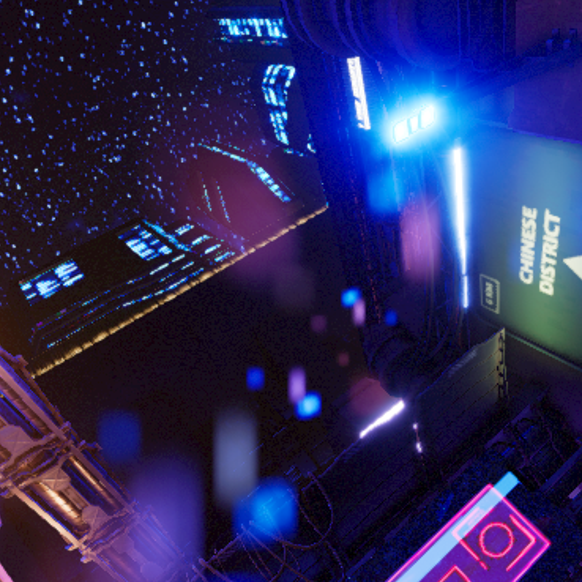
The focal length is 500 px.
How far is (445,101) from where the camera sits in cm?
672

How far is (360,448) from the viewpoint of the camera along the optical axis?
13.9 m

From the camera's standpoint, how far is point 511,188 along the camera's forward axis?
14.9m

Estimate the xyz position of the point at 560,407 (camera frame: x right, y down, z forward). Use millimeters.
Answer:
(10616, 4605, 18573)

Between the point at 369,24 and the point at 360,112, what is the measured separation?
30508 millimetres

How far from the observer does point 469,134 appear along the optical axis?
15305 mm

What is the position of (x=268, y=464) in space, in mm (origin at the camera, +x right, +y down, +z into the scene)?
(-3173, 27086, 76131)

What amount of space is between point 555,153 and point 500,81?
298 inches

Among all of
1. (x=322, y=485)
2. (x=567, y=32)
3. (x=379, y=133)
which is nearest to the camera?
(x=567, y=32)

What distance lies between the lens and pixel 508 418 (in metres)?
17.7

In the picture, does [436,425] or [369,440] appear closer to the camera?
[369,440]

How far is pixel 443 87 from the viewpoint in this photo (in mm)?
16599

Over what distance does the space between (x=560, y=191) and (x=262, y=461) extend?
70.1 meters

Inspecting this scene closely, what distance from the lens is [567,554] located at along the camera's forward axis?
14547 millimetres

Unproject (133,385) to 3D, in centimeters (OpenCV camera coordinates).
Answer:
(-2254, 1413, 7439)

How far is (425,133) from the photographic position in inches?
615

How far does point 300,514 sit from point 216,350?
67.6 meters

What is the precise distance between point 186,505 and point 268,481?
1258 cm

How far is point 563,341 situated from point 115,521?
18.4 m

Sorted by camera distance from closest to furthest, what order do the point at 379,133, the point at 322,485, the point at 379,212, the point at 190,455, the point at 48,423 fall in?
the point at 322,485 < the point at 48,423 < the point at 379,133 < the point at 379,212 < the point at 190,455

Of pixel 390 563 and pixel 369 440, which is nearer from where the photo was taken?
pixel 369 440

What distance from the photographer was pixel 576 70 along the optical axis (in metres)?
7.34

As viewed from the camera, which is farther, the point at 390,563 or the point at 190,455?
the point at 190,455
